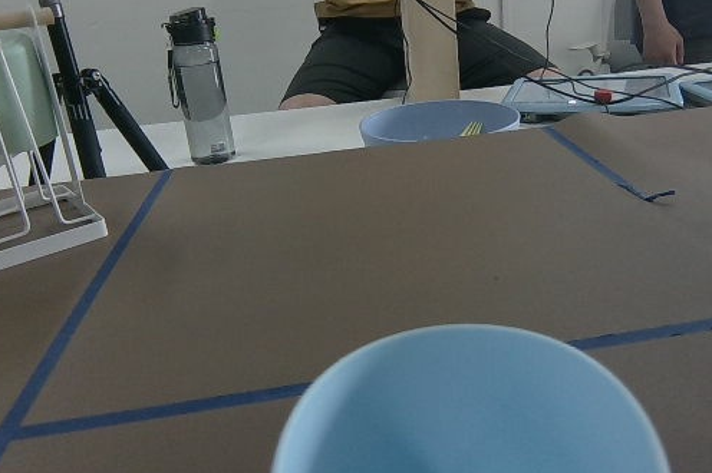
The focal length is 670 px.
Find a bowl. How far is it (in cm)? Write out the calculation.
Position in the image: (411, 122)
Endpoints: (359, 128), (516, 111)
Size in pixels = sqrt((516 - 359)^2 + (128 - 111)^2) = 158 px
Physical size: about 19.9 cm
Depth = focal length * physical size / size in pixels = 670 * 19.9 / 158 = 84.4 cm
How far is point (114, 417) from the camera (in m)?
0.32
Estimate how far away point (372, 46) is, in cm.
159.1
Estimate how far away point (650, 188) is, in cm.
53.8
